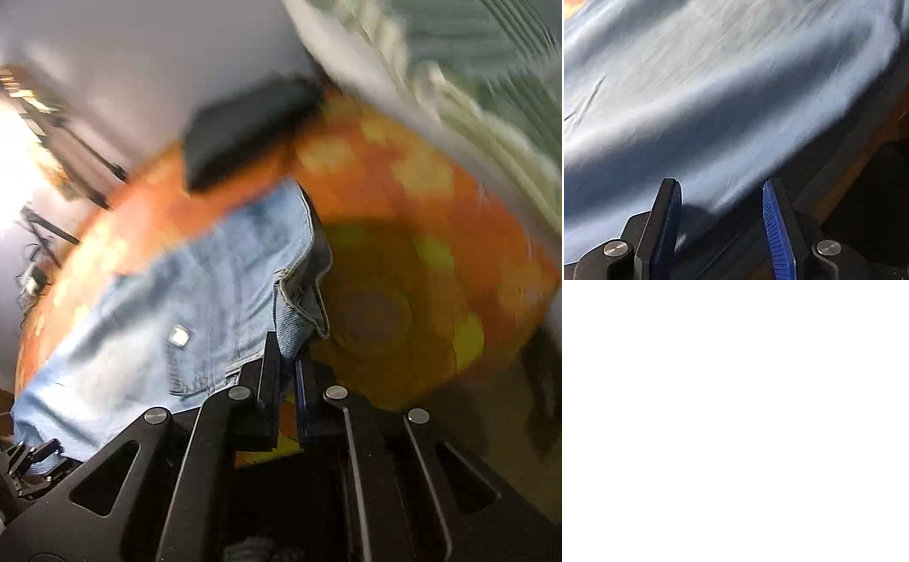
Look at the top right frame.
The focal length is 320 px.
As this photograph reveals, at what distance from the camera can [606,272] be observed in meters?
0.066

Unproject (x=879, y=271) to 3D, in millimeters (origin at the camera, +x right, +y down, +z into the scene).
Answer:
(37, 34, 72)

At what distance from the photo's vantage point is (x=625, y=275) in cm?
7.0

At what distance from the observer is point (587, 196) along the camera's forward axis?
142 mm

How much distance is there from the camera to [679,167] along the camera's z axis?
0.139m

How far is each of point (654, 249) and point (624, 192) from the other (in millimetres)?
70

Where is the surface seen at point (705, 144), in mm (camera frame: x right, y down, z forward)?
(-14, 2, 141)

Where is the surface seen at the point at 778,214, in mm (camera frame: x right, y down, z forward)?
(13, 22, 94)

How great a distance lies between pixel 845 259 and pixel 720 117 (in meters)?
0.087

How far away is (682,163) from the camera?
0.140 metres

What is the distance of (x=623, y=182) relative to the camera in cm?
14.2

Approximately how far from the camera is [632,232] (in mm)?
85

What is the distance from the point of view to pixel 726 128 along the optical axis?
14.1 cm

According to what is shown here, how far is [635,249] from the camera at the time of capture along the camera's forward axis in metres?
0.077
